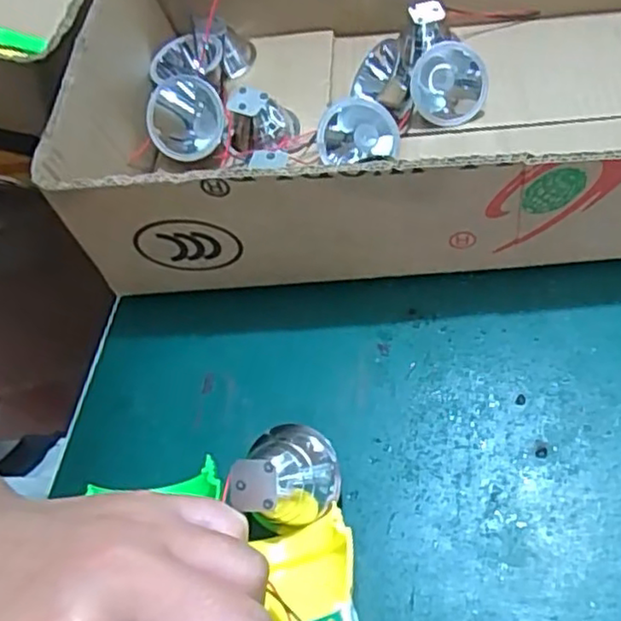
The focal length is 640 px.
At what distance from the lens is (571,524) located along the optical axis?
243mm

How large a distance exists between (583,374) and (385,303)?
104 millimetres

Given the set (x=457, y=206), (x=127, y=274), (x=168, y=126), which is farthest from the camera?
(x=168, y=126)

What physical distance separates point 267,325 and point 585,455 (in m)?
0.165

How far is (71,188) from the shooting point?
29.1 cm

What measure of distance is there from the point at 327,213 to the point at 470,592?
0.549ft

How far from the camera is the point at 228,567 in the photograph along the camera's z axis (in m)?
0.208

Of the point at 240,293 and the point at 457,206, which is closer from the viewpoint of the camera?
the point at 457,206

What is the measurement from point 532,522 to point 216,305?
18.8 cm

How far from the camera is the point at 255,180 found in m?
0.272

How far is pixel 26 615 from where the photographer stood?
0.189m

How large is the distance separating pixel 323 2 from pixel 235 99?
10.5cm

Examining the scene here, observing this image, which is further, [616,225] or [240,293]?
[240,293]

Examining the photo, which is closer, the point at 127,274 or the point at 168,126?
the point at 127,274

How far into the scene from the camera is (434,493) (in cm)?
26.4

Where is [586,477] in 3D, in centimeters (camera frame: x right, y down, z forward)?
(11.8, 7.1, 25.1)

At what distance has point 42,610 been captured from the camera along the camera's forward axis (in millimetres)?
188

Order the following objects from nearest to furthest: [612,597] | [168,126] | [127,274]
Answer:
[612,597]
[127,274]
[168,126]

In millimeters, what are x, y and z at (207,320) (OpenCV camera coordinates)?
(-47, 6, 339)

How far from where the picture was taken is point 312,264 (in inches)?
12.56

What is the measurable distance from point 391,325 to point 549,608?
5.77 inches

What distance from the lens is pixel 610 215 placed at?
0.902 ft

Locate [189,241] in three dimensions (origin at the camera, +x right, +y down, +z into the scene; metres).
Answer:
(-0.050, -0.030, 0.311)
